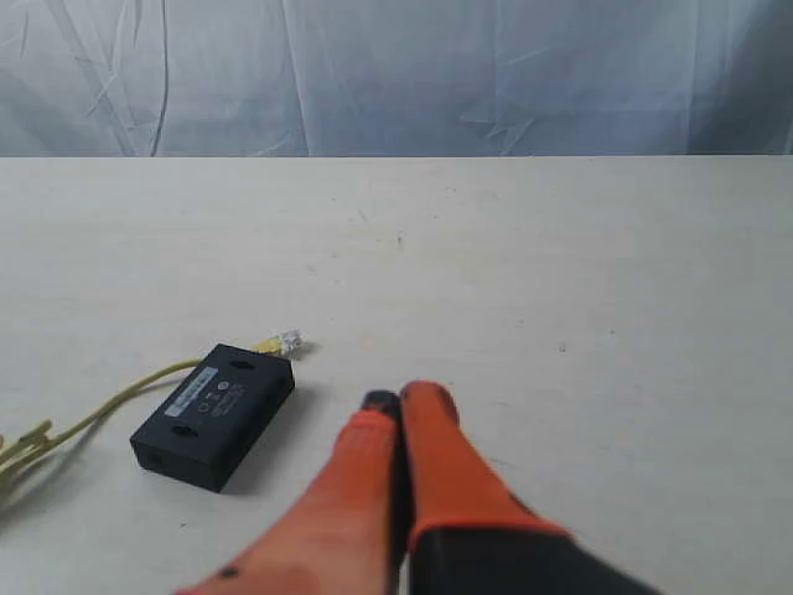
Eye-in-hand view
The arm's lateral step to align the jaws with the box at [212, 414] is 10 centimeters to the left.
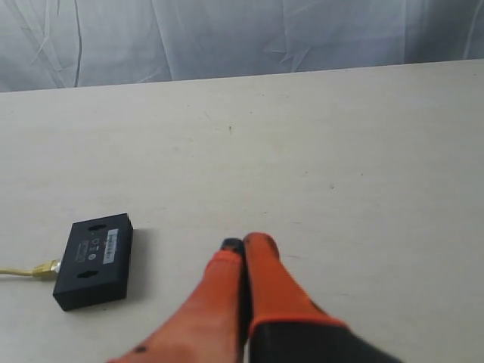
The arm's lateral step to align the jaws with the box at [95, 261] is 13 centimeters to the left.
